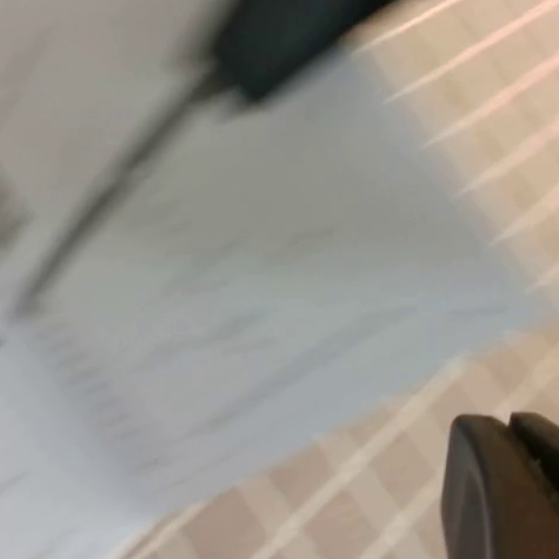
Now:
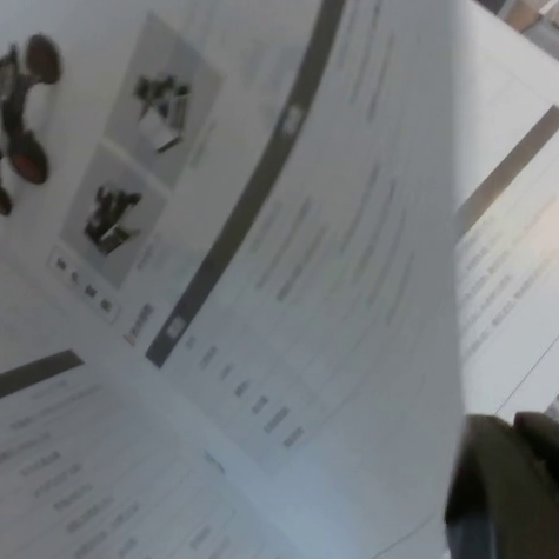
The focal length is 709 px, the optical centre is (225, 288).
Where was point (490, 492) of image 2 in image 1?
on the gripper
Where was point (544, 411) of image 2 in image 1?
[300, 395]
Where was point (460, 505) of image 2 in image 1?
on the gripper
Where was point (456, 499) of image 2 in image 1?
on the gripper
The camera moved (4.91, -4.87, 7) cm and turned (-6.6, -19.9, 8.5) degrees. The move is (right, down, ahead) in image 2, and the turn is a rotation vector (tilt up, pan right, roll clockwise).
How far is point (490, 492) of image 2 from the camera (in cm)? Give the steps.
Same point in image 1: it moves with the camera, so can't triangulate
Depth by eye ≈ 8.8 cm
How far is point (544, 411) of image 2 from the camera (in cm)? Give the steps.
Same point in image 1: (300, 395)
Lens distortion: small
With the camera's turn undone = (300, 395) rotated by (6.6, 19.9, -8.5) degrees = (578, 286)
Shift in y = 286 − 411 = -125 px
Pixels from centre = 286 − 288 = -2 px
Depth = (focal length × move down − pixels from centre × move ahead) / shift = (709 × (-4.87) − (-2) × 7) / (-125) = (-3452.83 − (-14)) / (-125) = -3438.83 / (-125) = 27.5 cm
